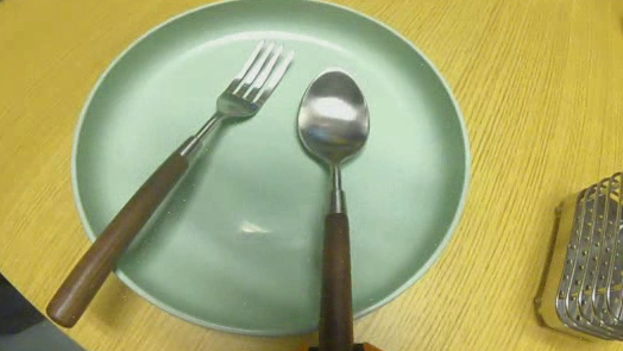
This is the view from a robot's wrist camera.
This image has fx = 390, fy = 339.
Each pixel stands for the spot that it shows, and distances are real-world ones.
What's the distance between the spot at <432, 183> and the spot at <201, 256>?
Looks like 12.0 cm.

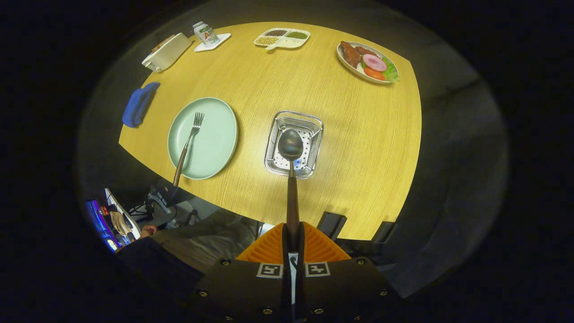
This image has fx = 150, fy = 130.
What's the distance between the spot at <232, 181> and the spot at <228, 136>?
Looks like 11.2 cm.

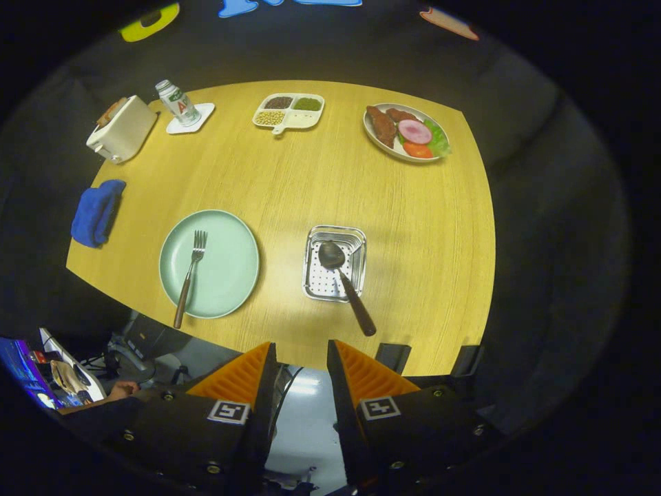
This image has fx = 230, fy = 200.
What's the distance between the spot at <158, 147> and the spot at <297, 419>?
Looks like 158.3 cm.

